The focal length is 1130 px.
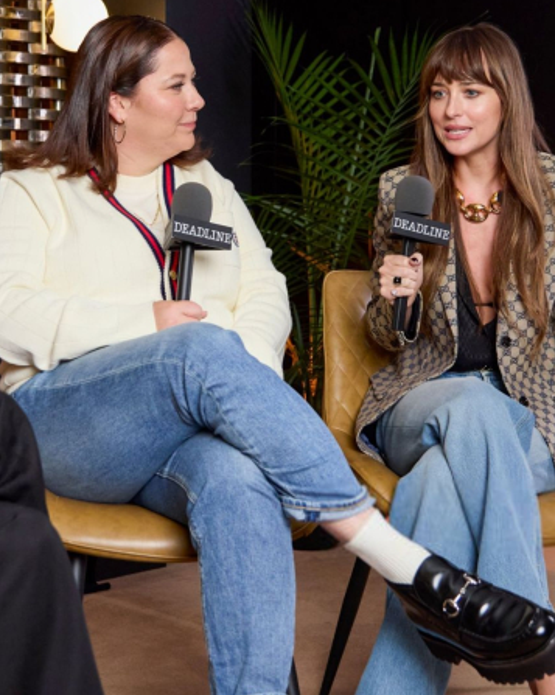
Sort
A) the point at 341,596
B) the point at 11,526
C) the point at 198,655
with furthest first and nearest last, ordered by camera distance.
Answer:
the point at 341,596 > the point at 198,655 > the point at 11,526

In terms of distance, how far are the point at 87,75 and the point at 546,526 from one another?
1.11m

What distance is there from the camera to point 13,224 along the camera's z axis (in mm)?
1873

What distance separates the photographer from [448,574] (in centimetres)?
151

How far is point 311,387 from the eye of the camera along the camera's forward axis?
368cm

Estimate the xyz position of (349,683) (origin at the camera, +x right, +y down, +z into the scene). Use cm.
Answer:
(14, 67, 224)

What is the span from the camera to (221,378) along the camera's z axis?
153cm

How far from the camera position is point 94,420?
5.41 feet

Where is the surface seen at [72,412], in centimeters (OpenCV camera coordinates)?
(-30, 10, 168)

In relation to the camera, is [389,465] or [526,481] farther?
[389,465]

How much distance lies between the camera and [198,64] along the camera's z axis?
3.35 meters

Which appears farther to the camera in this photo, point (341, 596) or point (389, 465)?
point (341, 596)

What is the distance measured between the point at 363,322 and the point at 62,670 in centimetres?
119

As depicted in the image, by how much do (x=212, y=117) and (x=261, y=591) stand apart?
7.03ft

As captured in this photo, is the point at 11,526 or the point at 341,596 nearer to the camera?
the point at 11,526

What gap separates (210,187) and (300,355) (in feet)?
4.57

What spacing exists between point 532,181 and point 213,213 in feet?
1.94

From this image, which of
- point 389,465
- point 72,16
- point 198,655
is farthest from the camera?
point 72,16

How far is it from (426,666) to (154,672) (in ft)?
2.87

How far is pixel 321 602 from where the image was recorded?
2862 mm

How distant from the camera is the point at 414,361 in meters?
2.08

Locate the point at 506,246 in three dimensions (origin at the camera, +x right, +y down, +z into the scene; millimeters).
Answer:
(416, -184, 2035)

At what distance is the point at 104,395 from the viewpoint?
164 centimetres
